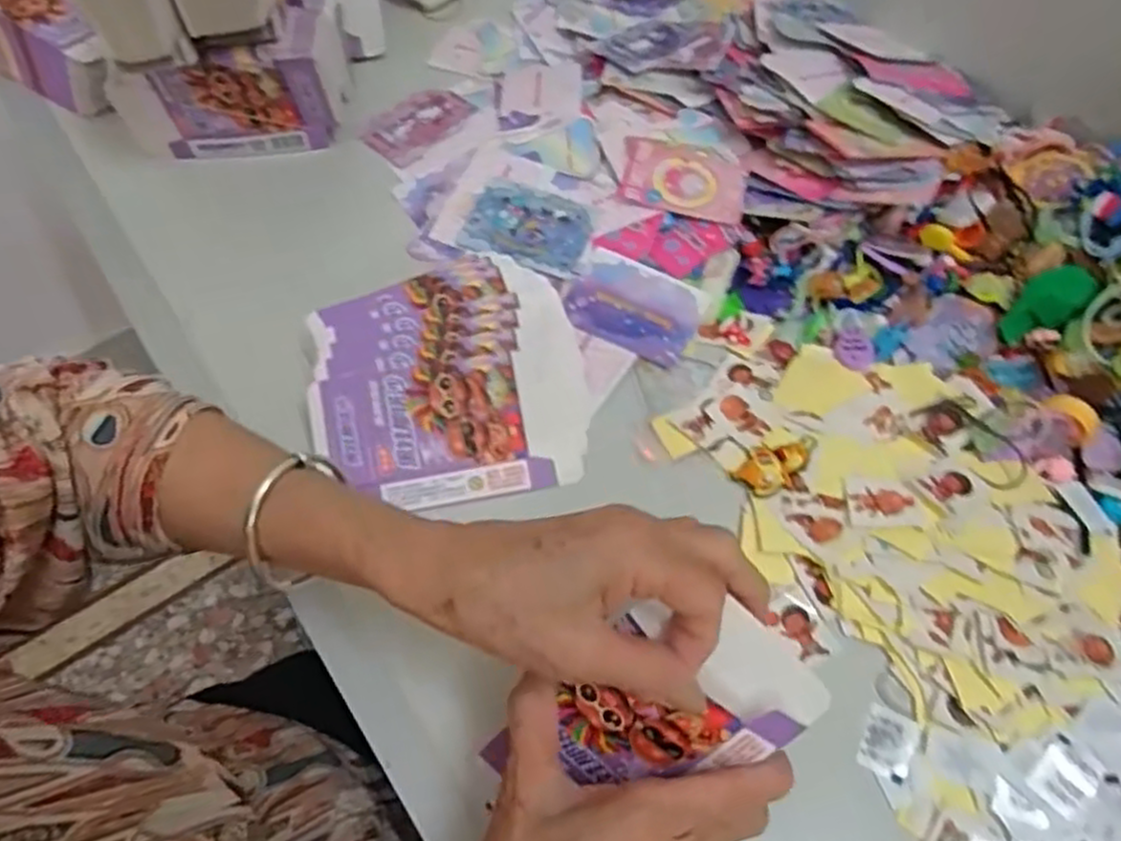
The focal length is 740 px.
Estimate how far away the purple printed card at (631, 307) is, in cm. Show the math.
Opposite edges: (571, 280), (694, 338)
Actual size ≈ 9.0 cm
Apparent size = sqrt((694 - 571)^2 + (338 - 280)^2) = 136 px
Depth = focal length * actual size / apparent size = 740 * 9.0 / 136 = 49.0 cm
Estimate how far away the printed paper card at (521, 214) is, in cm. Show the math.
Opposite edges: (452, 189), (592, 239)
Actual size ≈ 10.6 cm
Apparent size = sqrt((592 - 452)^2 + (239 - 189)^2) = 149 px
Depth = focal length * actual size / apparent size = 740 * 10.6 / 149 = 52.6 cm
